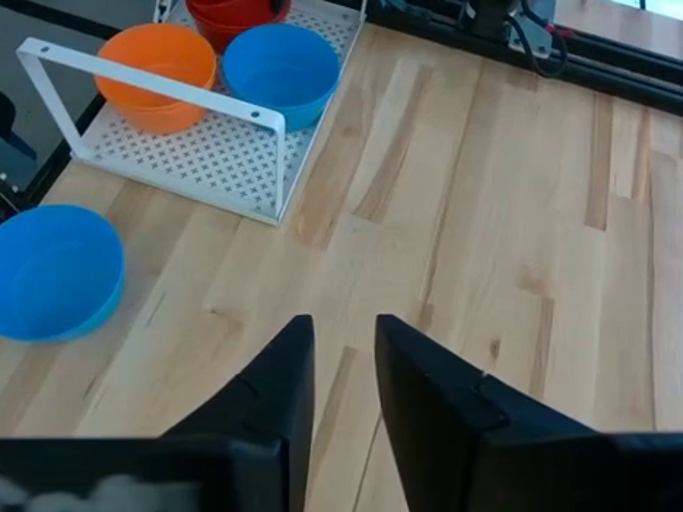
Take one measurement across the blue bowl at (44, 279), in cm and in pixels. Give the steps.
Actual span: about 11.3 cm
Opposite edges: (45, 206), (45, 340)
Apparent span = 340 - 206 = 134 px
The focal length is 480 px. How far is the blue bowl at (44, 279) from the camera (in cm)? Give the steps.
Distance = focal length * actual span / apparent span = 480 * 11.3 / 134 = 40.5 cm
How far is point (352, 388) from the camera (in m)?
0.399
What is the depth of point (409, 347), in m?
0.088
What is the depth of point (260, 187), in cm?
47.8
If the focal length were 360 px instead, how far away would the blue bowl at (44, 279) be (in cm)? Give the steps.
Distance = focal length * actual span / apparent span = 360 * 11.3 / 134 = 30.4 cm
